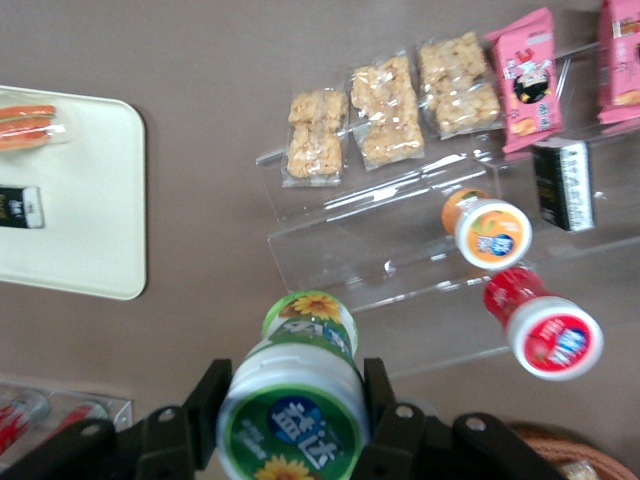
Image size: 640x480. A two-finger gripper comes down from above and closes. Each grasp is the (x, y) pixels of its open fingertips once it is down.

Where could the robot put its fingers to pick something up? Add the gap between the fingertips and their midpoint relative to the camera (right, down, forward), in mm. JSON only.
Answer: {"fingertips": [[452, 261], [514, 192]], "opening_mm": 77, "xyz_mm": [137, -11, 332]}

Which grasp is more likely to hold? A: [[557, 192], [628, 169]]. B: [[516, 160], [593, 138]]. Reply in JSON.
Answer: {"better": "B", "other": "finger_hits_object"}

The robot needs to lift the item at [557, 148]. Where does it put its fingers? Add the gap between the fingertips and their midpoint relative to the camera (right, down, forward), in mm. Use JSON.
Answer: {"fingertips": [[524, 195], [593, 174]], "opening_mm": 60, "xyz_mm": [209, -50, 342]}

